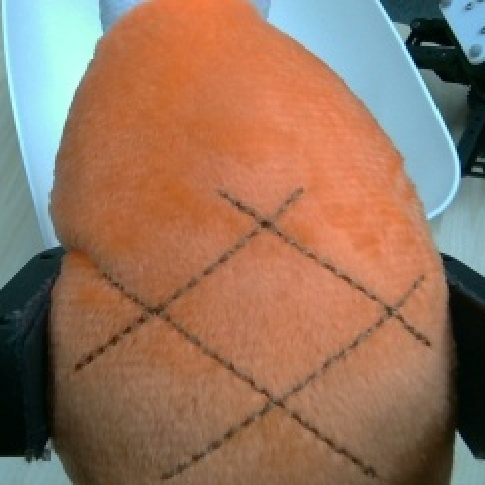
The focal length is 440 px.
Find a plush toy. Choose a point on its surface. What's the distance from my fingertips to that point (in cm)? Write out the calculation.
Where the fingertips would meet: at (237, 271), depth ≈ 11.4 cm
Plush toy: at (251, 348), depth ≈ 6.2 cm
Forward = object depth - fingertip depth = 6.2 - 11.4 = -5.2 cm
Right of the fingertips ≈ -0.2 cm
Down from the fingertips ≈ 0.8 cm
Distance = √(forward² + right² + down²) = √((-5.2)² + (-0.2)² + 0.8²) = 5.3 cm
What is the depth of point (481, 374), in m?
0.072
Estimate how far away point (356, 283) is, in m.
0.066
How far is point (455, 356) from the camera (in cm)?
7.6
